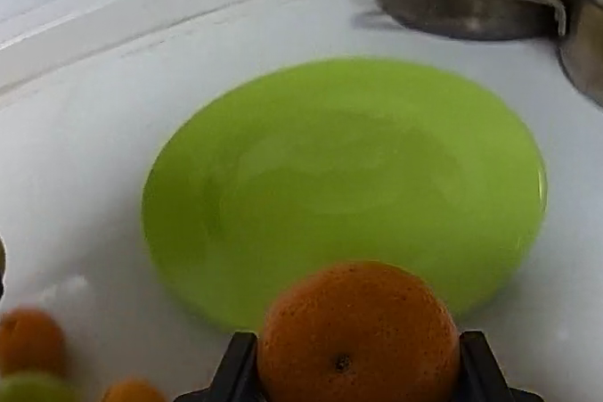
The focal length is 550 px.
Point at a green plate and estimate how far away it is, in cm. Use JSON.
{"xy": [327, 161], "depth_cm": 32.4}
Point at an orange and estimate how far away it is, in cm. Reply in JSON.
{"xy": [356, 366], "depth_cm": 9.8}
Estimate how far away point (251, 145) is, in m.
0.339
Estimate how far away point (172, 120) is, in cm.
37.7
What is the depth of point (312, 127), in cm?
34.9
